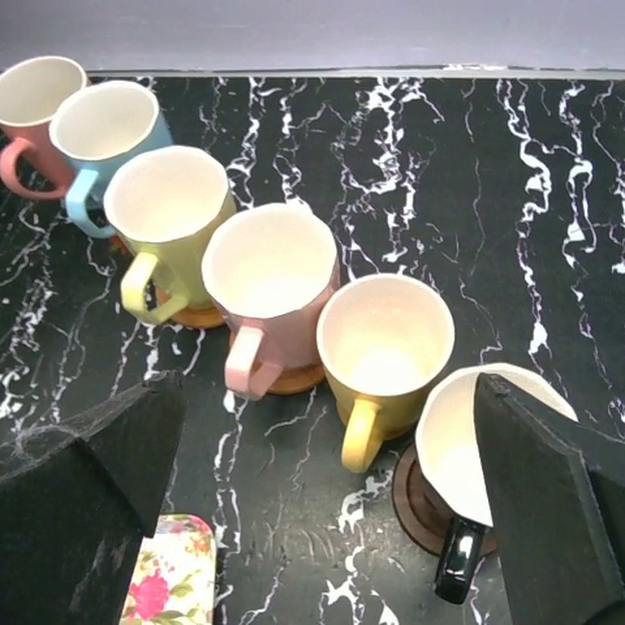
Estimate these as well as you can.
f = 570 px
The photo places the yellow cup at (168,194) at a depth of 39.6 cm.
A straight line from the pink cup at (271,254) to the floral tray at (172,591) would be 22.9 cm long.
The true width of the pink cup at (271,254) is 7.0 cm.
